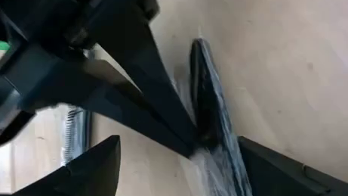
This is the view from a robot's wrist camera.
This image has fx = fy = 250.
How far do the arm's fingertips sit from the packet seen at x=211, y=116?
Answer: 2.4 cm
